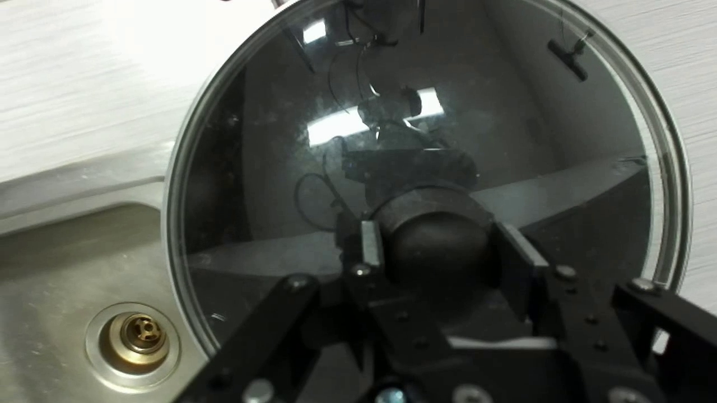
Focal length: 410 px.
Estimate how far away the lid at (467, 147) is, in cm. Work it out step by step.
Physical size ≈ 24.9 cm
Endpoints: (169, 189), (670, 119)
Apparent size = √((670 − 169)² + (189 − 119)²) = 506 px
Distance from the camera = focal length × physical size ÷ apparent size = 410 × 24.9 ÷ 506 = 20.2 cm
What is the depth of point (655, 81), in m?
0.196
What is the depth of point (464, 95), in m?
0.200
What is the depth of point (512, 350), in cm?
9.6
